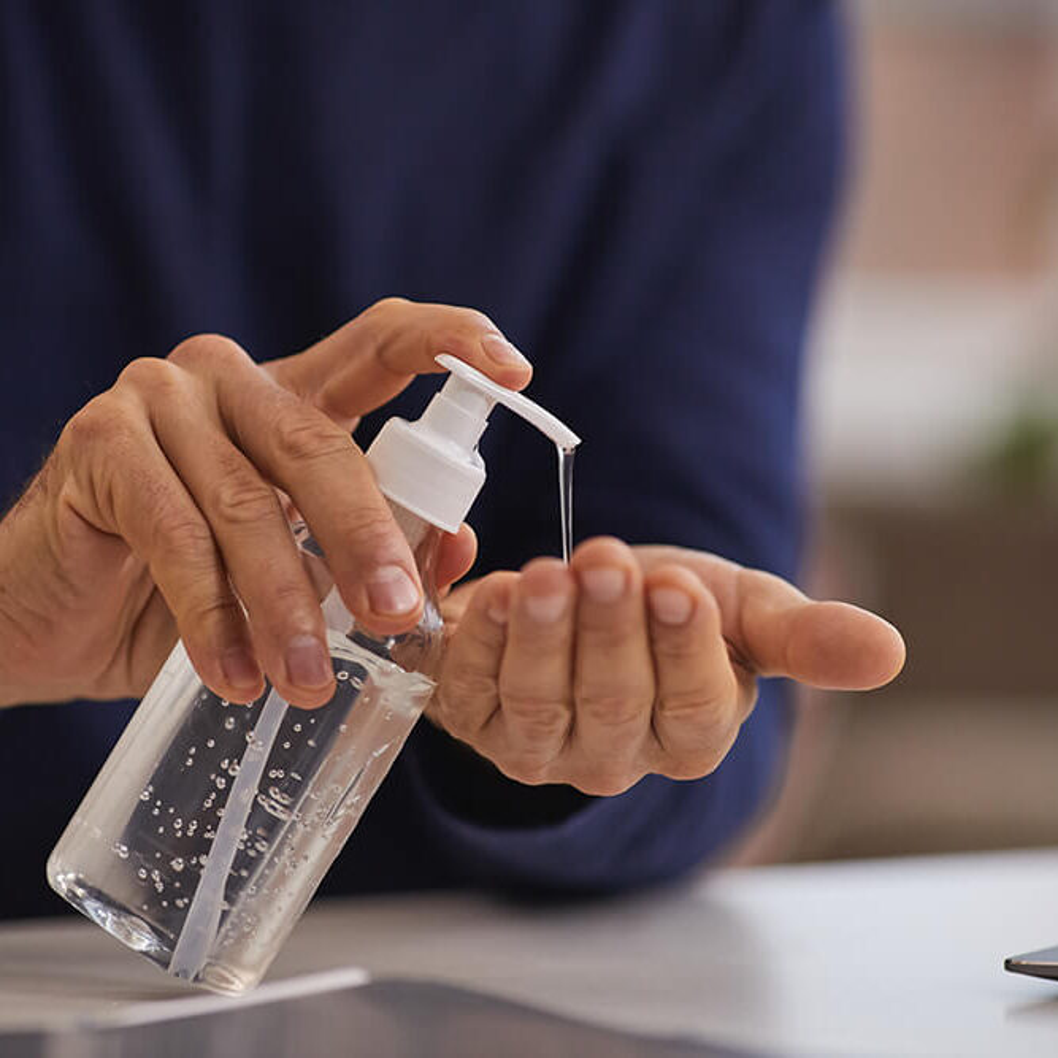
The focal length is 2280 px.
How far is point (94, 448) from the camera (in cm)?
55.1
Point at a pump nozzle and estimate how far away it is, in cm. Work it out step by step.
Position in the image: (451, 444)
Edge pixels: (386, 495), (521, 394)
Size in the image = sqrt((521 - 386)^2 + (495 - 394)^2) = 169 px
Physical size: about 4.0 cm
Distance from the camera = focal length * physical size / size in the image = 2280 * 4.0 / 169 = 54.0 cm
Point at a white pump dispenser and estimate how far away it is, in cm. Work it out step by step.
Position in the image: (267, 760)
Edge pixels: (134, 946), (514, 394)
Size in the image = sqrt((514 - 134)^2 + (946 - 394)^2) = 670 px
Physical size: about 16.5 cm
Distance from the camera = focal length * physical size / size in the image = 2280 * 16.5 / 670 = 56.1 cm
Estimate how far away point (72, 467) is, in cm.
56.0
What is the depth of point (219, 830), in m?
0.559
